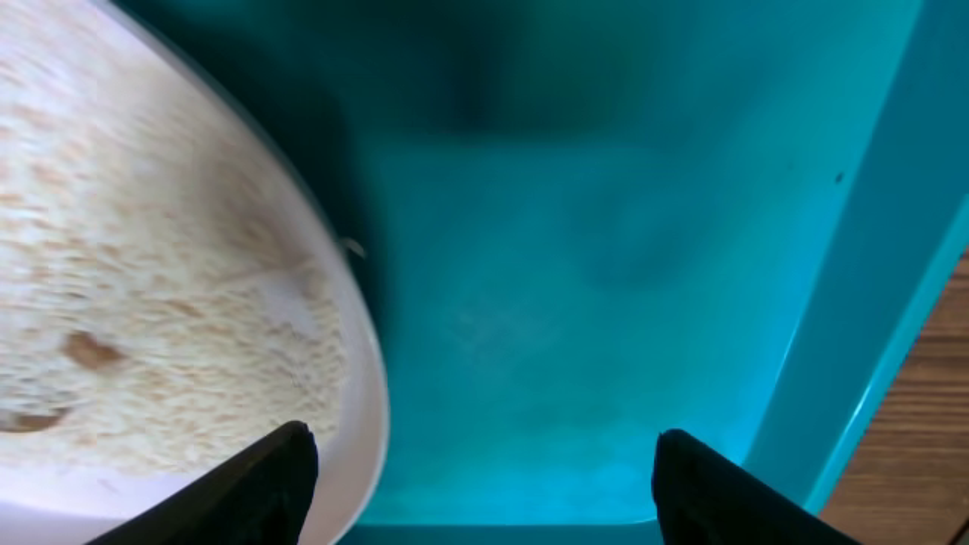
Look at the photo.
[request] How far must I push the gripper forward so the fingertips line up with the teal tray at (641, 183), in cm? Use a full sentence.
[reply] Measured along the approach axis, the fingertips are short of the teal tray at (641, 183) by 2.9 cm.
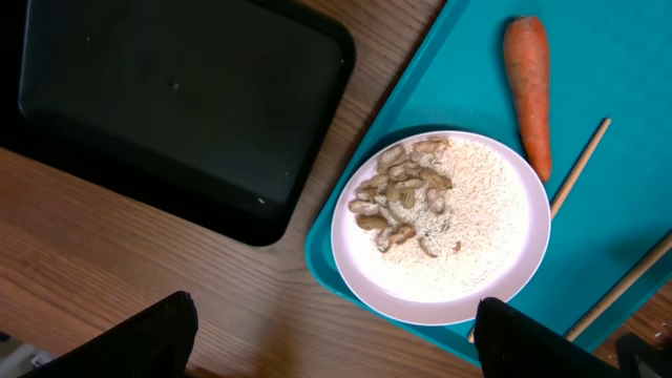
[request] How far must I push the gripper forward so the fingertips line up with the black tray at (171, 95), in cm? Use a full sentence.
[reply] Measured along the approach axis, the fingertips are short of the black tray at (171, 95) by 22.0 cm.
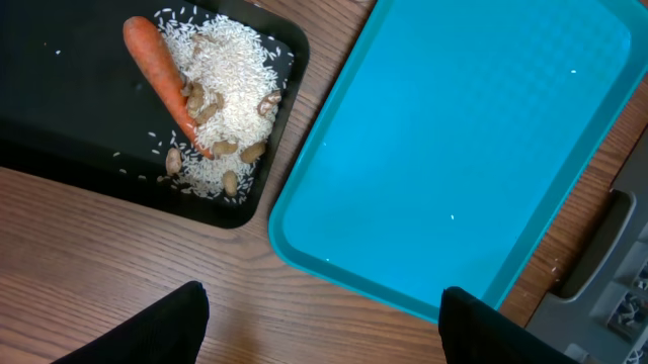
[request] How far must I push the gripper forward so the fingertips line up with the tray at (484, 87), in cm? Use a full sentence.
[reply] Measured along the approach axis, the fingertips are short of the tray at (484, 87) by 28.6 cm.
